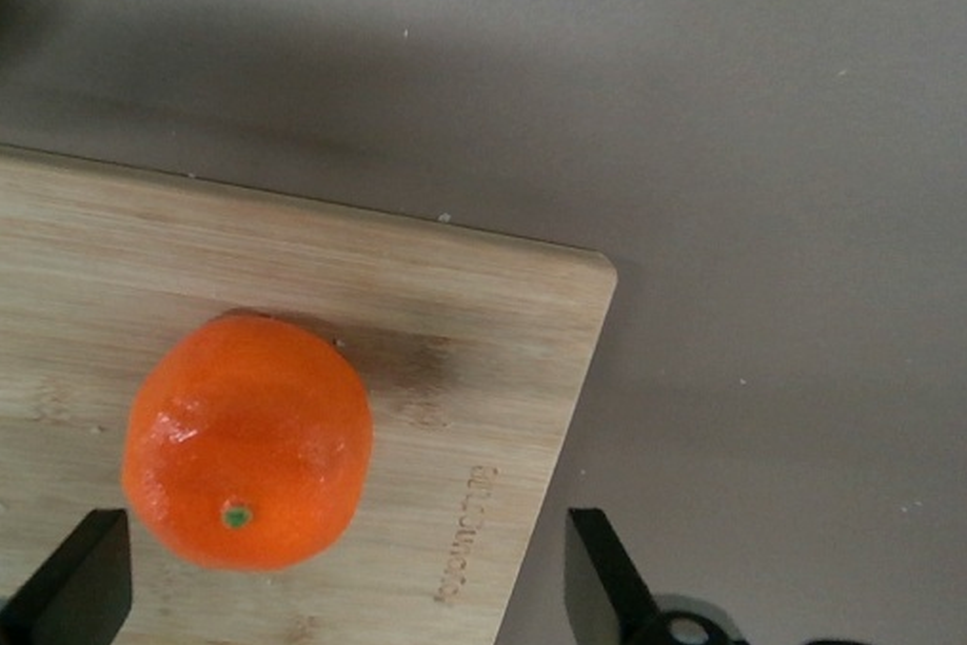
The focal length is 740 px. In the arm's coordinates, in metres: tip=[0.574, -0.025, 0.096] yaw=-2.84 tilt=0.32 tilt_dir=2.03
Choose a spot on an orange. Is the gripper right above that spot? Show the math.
Orange: at (248, 446)
Going straight down, the gripper lands at: (350, 398)
Offset right in the image ~ -0.026 m
Offset up in the image ~ 0.000 m
Image right, in the arm's axes = (cos(yaw), sin(yaw)) = (cos(-2.84), sin(-2.84)) = (-0.955, -0.297)
Image up, in the arm's axes = (-sin(yaw), cos(yaw)) = (0.297, -0.955)
Move = offset right * image right + offset up * image up = -0.026 * (-0.955, -0.297) + 0.000 * (0.297, -0.955) = (0.025, 0.008) m
New position = tip + move = (0.574, -0.025) + (0.025, 0.008) = (0.599, -0.017) m
Distance to move = sqrt(0.025**2 + 0.008**2) = 0.026 m
Lined up (within 0.02 m)? 0.026 >= 0.02, so no
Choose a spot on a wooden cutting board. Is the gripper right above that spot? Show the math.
Wooden cutting board: at (44, 276)
Going straight down, the gripper lands at: (350, 398)
Offset right in the image ~ -0.095 m
Offset up in the image ~ 0.023 m
Image right, in the arm's axes = (cos(yaw), sin(yaw)) = (cos(-2.84), sin(-2.84)) = (-0.955, -0.297)
Image up, in the arm's axes = (-sin(yaw), cos(yaw)) = (0.297, -0.955)
Move = offset right * image right + offset up * image up = -0.095 * (-0.955, -0.297) + 0.023 * (0.297, -0.955) = (0.098, 0.006) m
New position = tip + move = (0.574, -0.025) + (0.098, 0.006) = (0.672, -0.019) m
Distance to move = sqrt(0.098**2 + 0.006**2) = 0.098 m
Lined up (within 0.02 m)? 0.098 >= 0.02, so no
